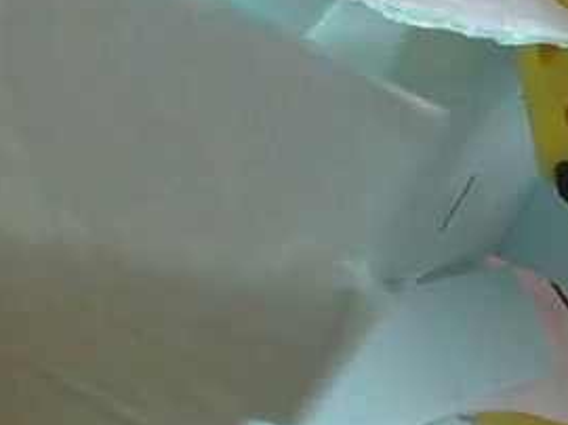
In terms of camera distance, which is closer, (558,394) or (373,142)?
(373,142)

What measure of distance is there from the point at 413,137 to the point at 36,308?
41mm

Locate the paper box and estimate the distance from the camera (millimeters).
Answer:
[156, 123], 74 millimeters

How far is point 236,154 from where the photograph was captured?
0.074 metres

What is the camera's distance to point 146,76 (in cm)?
7.2

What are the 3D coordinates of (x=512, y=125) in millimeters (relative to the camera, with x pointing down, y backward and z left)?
(-22, -217, -57)

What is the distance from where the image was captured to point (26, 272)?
81mm

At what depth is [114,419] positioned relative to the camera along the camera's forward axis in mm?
85

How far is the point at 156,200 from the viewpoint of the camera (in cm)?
7.6

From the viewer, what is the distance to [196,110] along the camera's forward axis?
0.239ft

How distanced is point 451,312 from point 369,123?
0.586 feet

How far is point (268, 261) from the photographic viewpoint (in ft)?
0.252

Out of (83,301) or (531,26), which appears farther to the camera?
(531,26)

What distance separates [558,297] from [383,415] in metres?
0.133

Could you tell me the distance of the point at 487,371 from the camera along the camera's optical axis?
0.249 metres

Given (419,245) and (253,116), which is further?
(419,245)

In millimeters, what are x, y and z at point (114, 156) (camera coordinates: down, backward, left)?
(-5, -75, 16)
